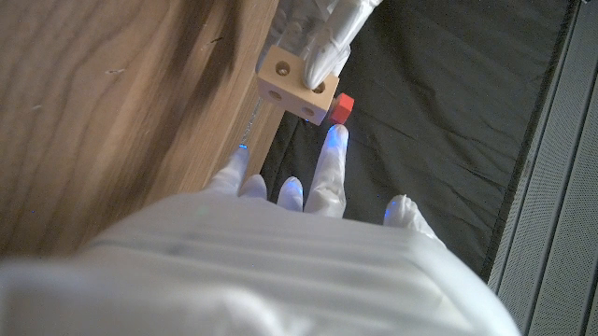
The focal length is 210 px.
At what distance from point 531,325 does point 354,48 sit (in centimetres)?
153.7

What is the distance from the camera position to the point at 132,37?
137 mm

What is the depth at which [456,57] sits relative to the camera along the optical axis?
72.9cm

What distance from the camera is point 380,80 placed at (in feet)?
2.31

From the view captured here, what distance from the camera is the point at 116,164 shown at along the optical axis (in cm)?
16.1

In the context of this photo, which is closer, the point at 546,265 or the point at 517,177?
the point at 517,177

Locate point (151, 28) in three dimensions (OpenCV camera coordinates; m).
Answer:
(-0.108, -0.096, 0.147)

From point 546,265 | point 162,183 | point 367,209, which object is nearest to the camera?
point 162,183

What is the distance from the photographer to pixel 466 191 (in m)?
0.70

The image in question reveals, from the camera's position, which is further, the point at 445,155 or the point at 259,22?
the point at 445,155

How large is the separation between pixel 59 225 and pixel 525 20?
127.9 centimetres

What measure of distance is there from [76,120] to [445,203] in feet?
2.75

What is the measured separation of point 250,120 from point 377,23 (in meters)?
0.61

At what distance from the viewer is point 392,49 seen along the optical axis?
28.21 inches

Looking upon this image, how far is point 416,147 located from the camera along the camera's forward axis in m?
0.69

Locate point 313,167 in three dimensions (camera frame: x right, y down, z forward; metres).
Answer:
(0.033, -0.023, 0.665)

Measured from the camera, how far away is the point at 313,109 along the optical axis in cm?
16.8
